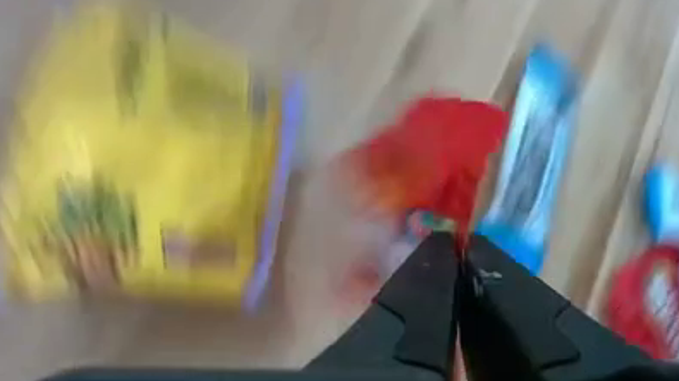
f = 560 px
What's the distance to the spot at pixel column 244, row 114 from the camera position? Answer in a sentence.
From the lens, the spot at pixel column 244, row 114 is about 0.165 m away.

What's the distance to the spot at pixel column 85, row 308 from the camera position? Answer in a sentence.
From the lens, the spot at pixel column 85, row 308 is about 0.159 m away.

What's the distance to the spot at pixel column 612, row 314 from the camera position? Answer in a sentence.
From the lens, the spot at pixel column 612, row 314 is about 0.235 m away.

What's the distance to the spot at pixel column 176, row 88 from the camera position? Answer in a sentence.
From the lens, the spot at pixel column 176, row 88 is about 0.159 m away.

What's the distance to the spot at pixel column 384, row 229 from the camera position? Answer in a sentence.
From the lens, the spot at pixel column 384, row 229 is about 0.198 m away.

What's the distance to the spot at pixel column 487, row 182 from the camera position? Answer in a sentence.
From the lens, the spot at pixel column 487, row 182 is about 0.214 m away.

